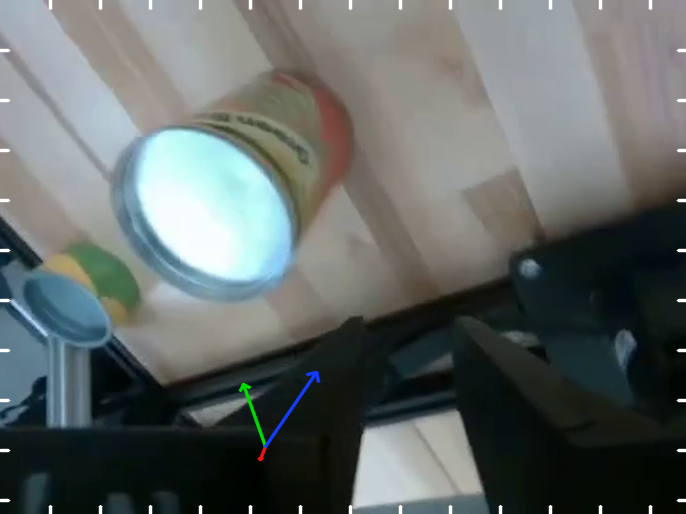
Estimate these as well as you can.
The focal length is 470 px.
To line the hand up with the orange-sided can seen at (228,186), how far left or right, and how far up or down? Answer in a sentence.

You'd go 0.056 m left and 0.025 m up.

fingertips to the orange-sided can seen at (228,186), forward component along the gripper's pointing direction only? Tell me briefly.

Close to 0.052 m.

